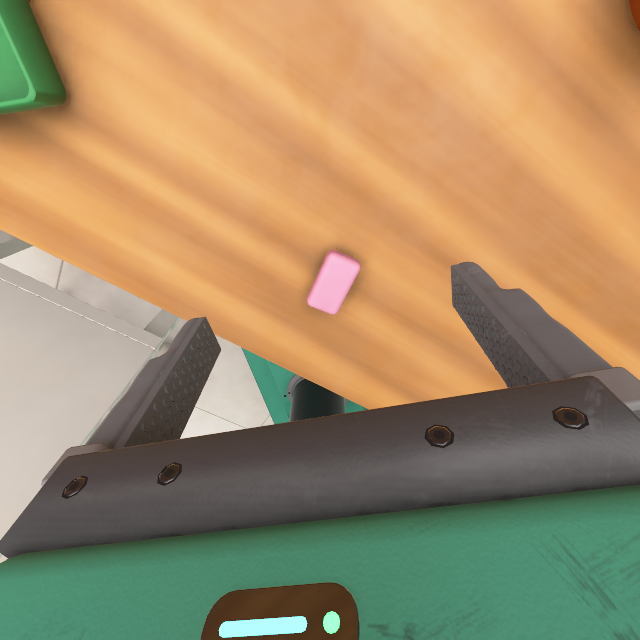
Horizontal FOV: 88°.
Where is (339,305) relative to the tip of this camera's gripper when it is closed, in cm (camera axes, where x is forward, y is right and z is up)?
(11.7, 1.3, 0.7)

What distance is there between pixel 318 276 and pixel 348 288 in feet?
0.084

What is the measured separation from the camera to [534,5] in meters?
0.186

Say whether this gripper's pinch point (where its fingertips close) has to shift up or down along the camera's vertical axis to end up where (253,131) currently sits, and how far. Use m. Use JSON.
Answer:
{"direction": "up", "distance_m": 0.121}

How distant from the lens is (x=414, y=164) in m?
0.228

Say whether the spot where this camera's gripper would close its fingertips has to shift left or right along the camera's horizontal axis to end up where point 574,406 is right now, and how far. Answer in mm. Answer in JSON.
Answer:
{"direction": "right", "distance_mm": 39}

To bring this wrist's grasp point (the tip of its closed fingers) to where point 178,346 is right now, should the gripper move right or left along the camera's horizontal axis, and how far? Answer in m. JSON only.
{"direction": "left", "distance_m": 0.061}

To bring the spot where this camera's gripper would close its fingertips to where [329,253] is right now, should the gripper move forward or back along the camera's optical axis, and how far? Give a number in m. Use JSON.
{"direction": "forward", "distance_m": 0.098}

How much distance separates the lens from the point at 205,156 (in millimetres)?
228

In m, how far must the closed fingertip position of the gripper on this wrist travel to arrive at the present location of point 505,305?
0.073

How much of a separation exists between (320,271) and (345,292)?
26 millimetres

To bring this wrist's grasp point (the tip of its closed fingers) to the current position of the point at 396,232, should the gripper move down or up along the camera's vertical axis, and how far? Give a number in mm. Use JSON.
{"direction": "up", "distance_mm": 62}

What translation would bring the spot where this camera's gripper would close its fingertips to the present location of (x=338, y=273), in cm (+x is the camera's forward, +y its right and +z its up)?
(10.2, 1.1, 3.1)

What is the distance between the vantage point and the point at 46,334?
0.579 meters

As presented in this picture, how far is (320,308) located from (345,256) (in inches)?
1.85

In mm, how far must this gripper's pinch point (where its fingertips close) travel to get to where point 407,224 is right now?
133

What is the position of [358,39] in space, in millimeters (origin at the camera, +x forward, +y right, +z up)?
(195, 23, 165)

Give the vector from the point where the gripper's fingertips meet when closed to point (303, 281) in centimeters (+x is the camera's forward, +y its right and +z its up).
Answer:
(12.1, -1.7, 2.7)

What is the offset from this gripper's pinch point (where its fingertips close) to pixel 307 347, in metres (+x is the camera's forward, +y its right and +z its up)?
(0.155, -0.015, -0.030)

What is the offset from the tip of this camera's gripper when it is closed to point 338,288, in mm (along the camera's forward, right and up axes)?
(108, 11, 20)
